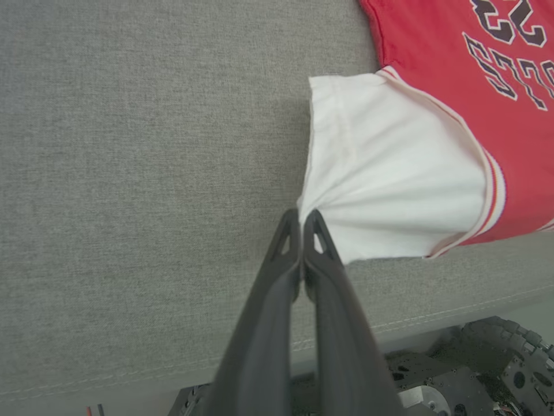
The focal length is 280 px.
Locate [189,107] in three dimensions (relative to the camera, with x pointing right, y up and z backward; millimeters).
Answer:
(-53, 61, -171)

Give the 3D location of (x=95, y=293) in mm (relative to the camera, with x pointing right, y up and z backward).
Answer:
(-98, -46, -156)

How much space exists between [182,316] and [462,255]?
200 millimetres

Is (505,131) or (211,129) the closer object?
(211,129)

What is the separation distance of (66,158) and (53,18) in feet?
0.28

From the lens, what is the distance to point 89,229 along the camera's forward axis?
0.16m

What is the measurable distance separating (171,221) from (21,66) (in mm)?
121

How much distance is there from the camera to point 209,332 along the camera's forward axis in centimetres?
16.8

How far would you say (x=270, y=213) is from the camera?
0.578 ft

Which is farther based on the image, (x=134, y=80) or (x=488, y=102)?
(x=488, y=102)

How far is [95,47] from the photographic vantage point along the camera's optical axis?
0.16 metres

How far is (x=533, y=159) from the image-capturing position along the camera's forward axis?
20.7cm

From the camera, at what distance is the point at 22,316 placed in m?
0.15

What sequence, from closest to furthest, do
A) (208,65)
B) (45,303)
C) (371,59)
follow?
(45,303) < (208,65) < (371,59)

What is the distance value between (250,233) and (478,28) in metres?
0.26

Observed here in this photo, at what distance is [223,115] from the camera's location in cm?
17.5

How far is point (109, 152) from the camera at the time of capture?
160mm

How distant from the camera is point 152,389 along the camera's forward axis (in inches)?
6.39

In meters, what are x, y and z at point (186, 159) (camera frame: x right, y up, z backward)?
(-0.053, 0.029, -0.168)

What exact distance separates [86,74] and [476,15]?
309mm

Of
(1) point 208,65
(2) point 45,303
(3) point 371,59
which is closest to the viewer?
(2) point 45,303

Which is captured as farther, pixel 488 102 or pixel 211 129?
pixel 488 102

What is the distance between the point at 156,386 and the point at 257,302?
0.453 ft
